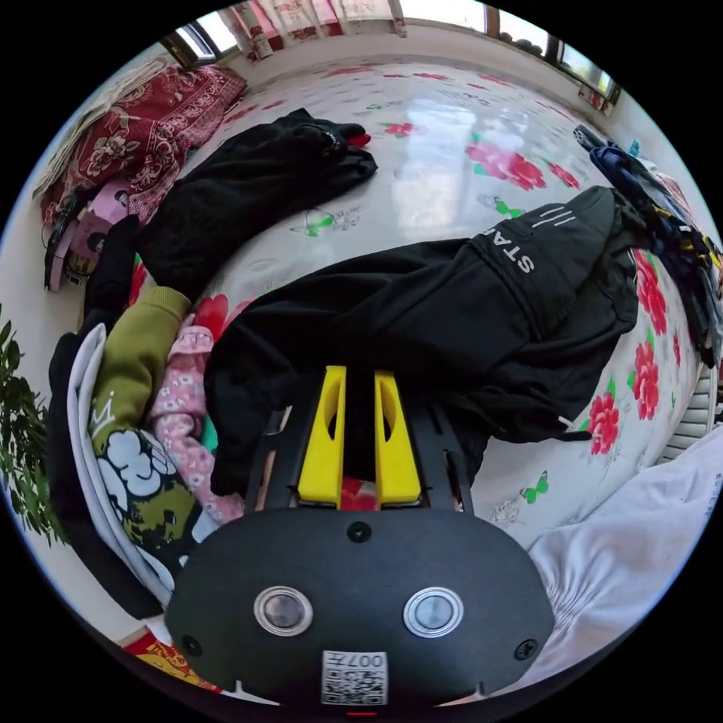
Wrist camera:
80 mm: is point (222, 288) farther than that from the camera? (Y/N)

Y

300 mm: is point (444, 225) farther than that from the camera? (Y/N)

N

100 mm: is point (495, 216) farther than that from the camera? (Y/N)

Y

